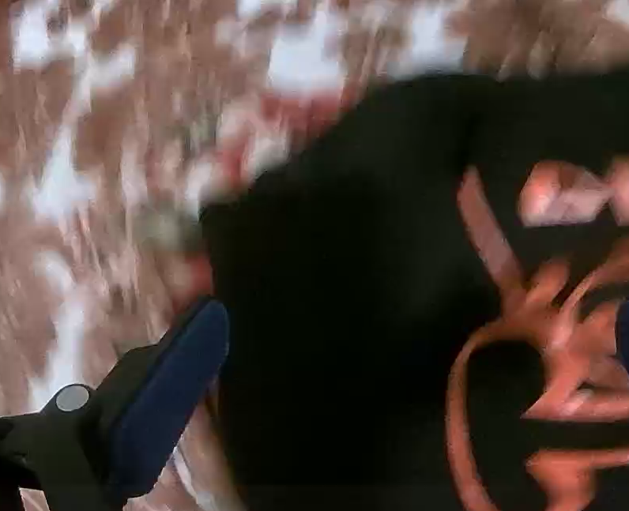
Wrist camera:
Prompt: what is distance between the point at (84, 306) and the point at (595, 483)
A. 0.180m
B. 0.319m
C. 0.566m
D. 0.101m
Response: B

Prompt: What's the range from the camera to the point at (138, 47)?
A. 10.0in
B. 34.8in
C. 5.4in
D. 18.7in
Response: D

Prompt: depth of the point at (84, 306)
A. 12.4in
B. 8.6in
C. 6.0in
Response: A

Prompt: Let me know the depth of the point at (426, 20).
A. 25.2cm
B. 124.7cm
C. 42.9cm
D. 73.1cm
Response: C

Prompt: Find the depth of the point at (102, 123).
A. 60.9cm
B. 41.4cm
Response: B

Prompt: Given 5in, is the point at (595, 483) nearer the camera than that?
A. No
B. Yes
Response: A

